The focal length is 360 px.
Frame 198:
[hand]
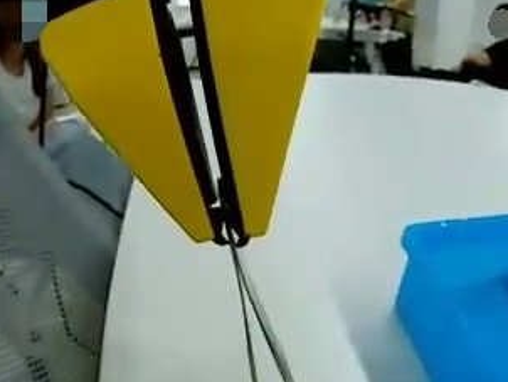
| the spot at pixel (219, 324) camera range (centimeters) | 18.5 |
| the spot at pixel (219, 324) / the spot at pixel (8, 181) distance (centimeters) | 15.3 |
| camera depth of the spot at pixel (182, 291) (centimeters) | 20.6 |
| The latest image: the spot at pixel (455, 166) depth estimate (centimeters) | 34.7 |
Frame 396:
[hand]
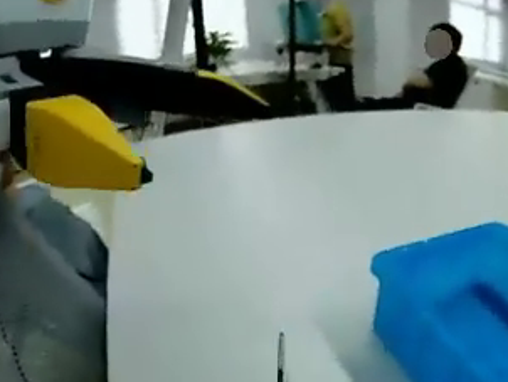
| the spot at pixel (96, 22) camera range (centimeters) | 346.3 |
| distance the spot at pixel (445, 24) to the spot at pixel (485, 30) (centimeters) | 346.3 |
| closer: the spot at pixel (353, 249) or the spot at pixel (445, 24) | spot at pixel (353, 249) |
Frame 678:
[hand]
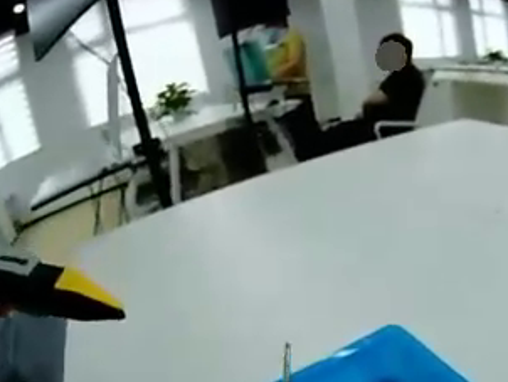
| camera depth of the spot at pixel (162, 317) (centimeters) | 37.7 |
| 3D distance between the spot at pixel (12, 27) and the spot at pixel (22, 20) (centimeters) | 14.7 |
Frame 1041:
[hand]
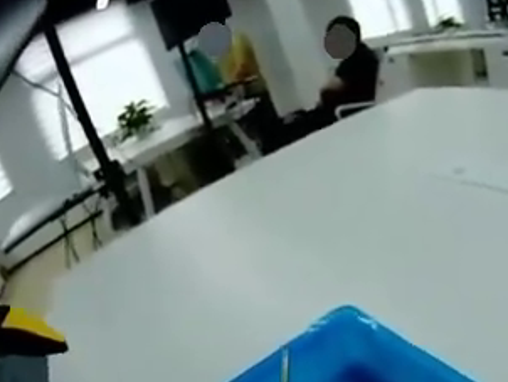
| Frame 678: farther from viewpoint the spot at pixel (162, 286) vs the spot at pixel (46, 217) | spot at pixel (46, 217) |
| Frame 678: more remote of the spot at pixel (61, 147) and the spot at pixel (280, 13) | spot at pixel (61, 147) |
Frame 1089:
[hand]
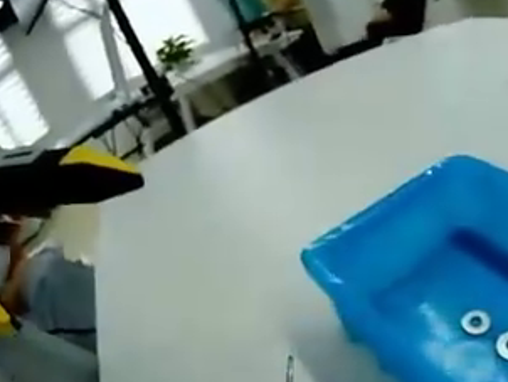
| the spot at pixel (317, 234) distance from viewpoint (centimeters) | 27.2 |
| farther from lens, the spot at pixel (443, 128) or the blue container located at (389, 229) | spot at pixel (443, 128) |
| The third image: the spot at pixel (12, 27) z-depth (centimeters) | 321.4 |
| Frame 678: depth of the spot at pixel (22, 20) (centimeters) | 323.9 |
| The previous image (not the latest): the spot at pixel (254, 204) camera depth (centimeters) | 58.9 |
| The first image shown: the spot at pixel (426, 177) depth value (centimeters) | 32.2 |
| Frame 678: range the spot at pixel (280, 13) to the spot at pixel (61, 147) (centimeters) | 316.7 |
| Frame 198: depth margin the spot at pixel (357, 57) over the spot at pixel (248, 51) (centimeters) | 222.9 |
